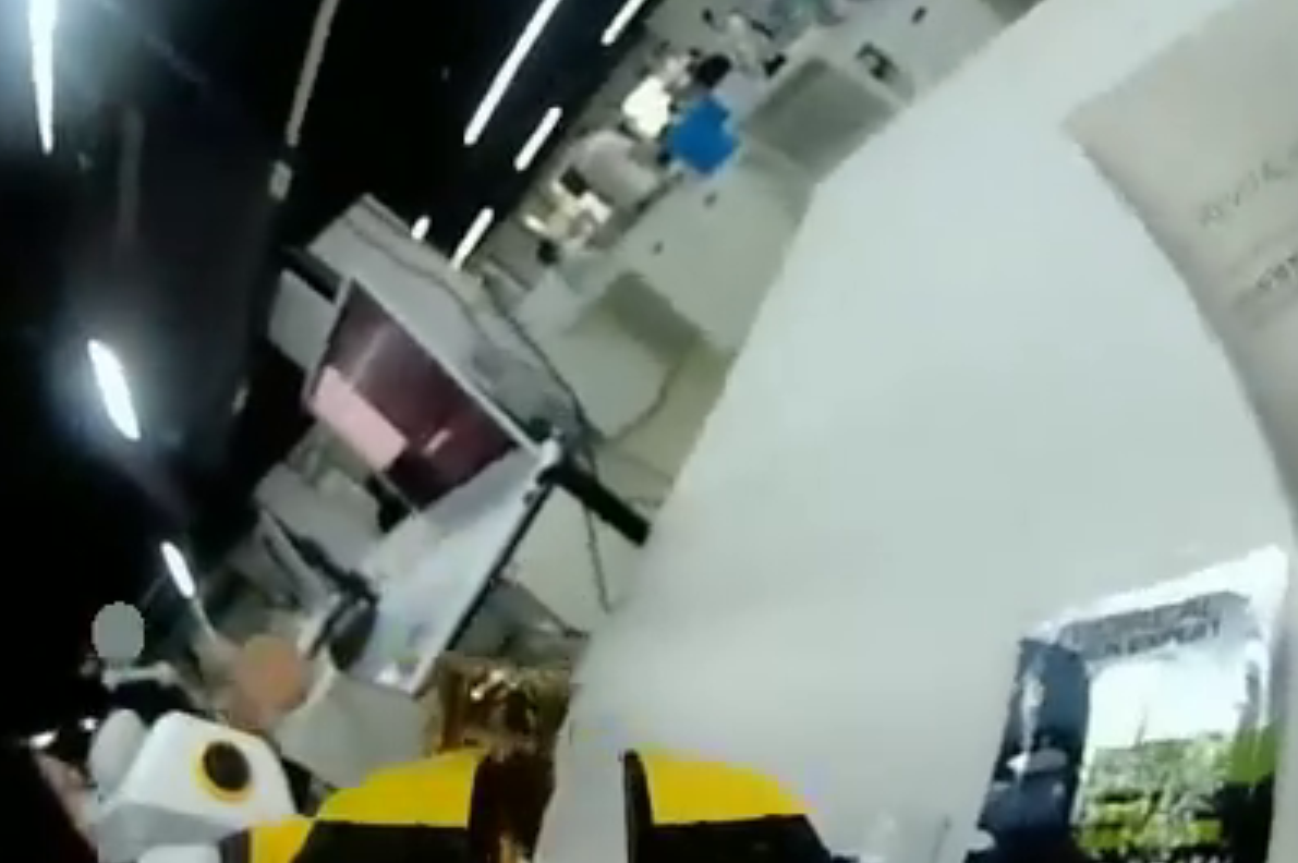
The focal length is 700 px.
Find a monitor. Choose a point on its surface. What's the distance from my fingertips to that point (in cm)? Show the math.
Where the fingertips would meet: pixel (615, 734), depth ≈ 12.8 cm
Monitor: pixel (397, 406), depth ≈ 72.7 cm
Forward = object depth − fingertip depth = 72.7 − 12.8 = 59.9 cm
Right of the fingertips ≈ -18.2 cm
Down from the fingertips ≈ -10.2 cm
Total distance = √(forward² + right² + down²) = √(59.9² + (-18.2)² + (-10.2)²) = 63.4 cm
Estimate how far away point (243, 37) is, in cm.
258.1
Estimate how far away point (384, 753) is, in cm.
171.5
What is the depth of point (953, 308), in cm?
45.6
